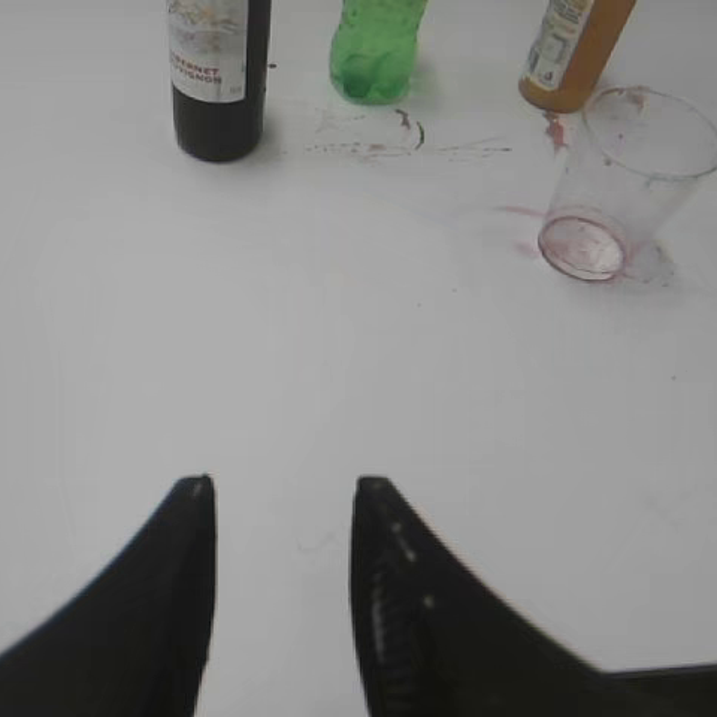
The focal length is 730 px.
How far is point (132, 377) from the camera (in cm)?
38.9
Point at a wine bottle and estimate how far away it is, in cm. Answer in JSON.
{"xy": [221, 75], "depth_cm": 44.3}
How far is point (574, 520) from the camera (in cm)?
35.4
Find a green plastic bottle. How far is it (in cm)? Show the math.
Pixel: (377, 53)
Edges: (332, 39), (415, 57)
Apparent span = sqrt((415 - 332)^2 + (57 - 39)^2) = 85 px
True span ≈ 6.2 cm
Depth = focal length * true span / apparent span = 730 * 6.2 / 85 = 53.2 cm
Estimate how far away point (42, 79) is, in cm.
55.2
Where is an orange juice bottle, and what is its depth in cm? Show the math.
Pixel: (569, 53)
Edges: (537, 30), (606, 63)
Apparent span = sqrt((606 - 537)^2 + (63 - 30)^2) = 76 px
True span ≈ 5.4 cm
Depth = focal length * true span / apparent span = 730 * 5.4 / 76 = 51.9 cm
